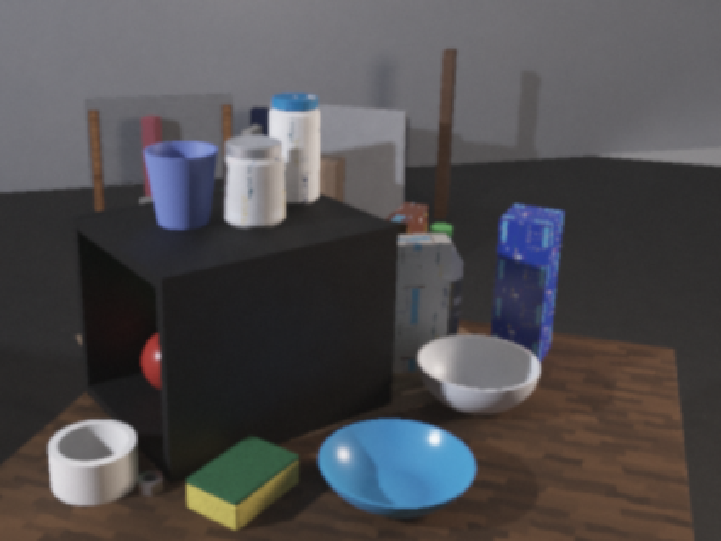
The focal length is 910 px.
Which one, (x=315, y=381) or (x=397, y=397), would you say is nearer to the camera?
(x=315, y=381)

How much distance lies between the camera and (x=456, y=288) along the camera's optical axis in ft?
4.30

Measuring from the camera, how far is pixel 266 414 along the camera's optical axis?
1.06 m

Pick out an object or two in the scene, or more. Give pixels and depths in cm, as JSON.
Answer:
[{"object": "jar", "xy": [254, 182], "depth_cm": 104.1}, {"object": "cup", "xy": [182, 182], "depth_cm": 103.1}, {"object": "box", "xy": [526, 278], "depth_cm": 125.2}]

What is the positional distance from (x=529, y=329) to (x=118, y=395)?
562mm

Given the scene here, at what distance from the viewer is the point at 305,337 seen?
3.472 ft

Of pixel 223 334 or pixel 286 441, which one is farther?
pixel 286 441

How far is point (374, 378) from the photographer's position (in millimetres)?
1151

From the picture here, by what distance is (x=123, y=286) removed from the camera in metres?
1.16

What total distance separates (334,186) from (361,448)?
1845 millimetres

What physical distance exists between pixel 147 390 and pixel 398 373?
342 millimetres

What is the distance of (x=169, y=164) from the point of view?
1019mm

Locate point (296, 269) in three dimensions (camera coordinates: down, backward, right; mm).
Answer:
(-1, -1019, -72)

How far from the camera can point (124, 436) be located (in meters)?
1.01

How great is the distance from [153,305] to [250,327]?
242mm

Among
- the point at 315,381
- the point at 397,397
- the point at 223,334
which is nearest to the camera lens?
the point at 223,334

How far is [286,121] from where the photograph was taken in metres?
1.11

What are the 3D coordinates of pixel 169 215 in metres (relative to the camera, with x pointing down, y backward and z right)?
(-0.065, -1.053, -0.225)
